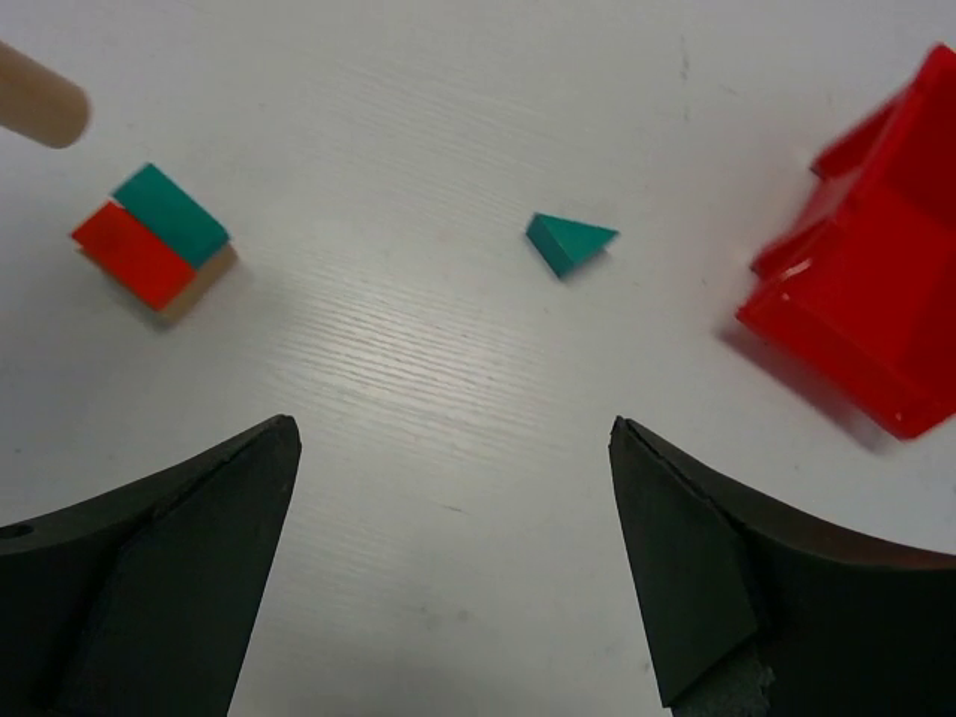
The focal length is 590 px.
If a photographer sorted just the teal block at 147,194 and the short tan cylinder at 45,108 into near and far layers, would the teal block at 147,194 go in the foreground or the background?
Answer: The background.
Relative to the teal block at 147,194, is steering to the left a move toward or away from it?
Answer: Toward.
If you stood in front of the camera facing into its lens, which hand would be on the side of the teal block at 147,194: right or left?
Answer: Right.
